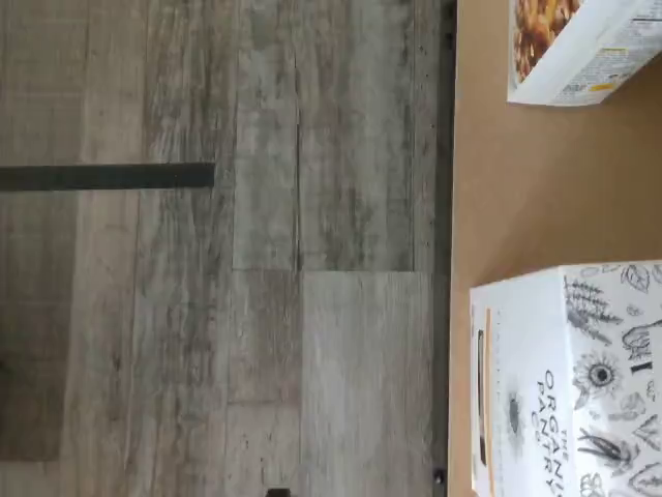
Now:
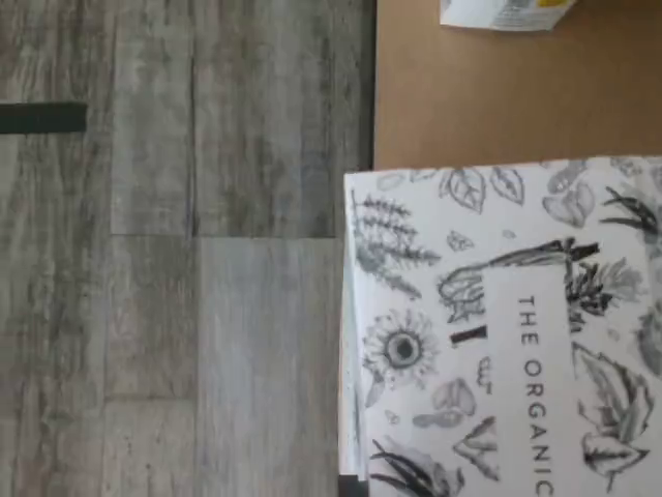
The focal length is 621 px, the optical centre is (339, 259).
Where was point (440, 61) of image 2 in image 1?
[506, 131]
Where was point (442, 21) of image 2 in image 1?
[509, 99]
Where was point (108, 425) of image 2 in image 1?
[230, 424]
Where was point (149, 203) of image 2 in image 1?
[263, 243]
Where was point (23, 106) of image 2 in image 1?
[163, 165]
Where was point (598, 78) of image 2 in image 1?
[640, 143]
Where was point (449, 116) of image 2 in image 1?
[514, 176]
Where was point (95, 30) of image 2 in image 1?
[220, 103]
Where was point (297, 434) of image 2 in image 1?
[384, 436]
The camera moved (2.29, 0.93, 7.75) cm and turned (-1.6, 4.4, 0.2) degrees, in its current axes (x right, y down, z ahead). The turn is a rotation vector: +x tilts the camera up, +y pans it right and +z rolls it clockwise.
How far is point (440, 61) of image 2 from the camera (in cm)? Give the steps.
Match in image 1: (506, 131)
Lens distortion: small
Corrected for the turn = (506, 131) rotated by (1.6, -4.4, -0.2) degrees = (456, 115)
Shift in y = 115 − 61 = 54 px
Pixels from centre = 115 − 259 = -144 px
Depth = (focal length × move down − pixels from centre × move ahead) ÷ shift = (621 × 0.93 − (-144) × 7.75) ÷ 54 = (577.53 − (-1116)) ÷ 54 = 1693.53 ÷ 54 = 31.4 cm
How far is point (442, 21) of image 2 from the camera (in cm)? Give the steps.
Match in image 1: (509, 99)
Lens distortion: small
Corrected for the turn = (509, 99) rotated by (1.6, -4.4, -0.2) degrees = (459, 83)
Shift in y = 83 − 21 = 62 px
Pixels from centre = 83 − 259 = -176 px
Depth = (focal length × move down − pixels from centre × move ahead) ÷ shift = (621 × 0.93 − (-176) × 7.75) ÷ 62 = (577.53 − (-1364)) ÷ 62 = 1941.53 ÷ 62 = 31.3 cm
